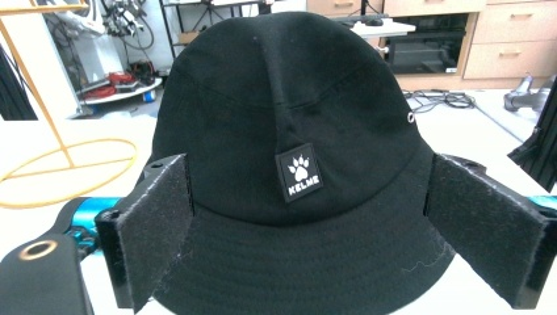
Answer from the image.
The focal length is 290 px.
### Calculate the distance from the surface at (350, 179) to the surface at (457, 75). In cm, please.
approximately 272.3 cm

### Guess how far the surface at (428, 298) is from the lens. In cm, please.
approximately 18.3 cm

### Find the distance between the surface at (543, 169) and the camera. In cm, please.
approximately 98.1 cm

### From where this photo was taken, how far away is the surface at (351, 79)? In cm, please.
approximately 22.7 cm

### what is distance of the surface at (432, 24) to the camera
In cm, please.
approximately 227.3 cm

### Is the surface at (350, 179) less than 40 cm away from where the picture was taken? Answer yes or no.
yes

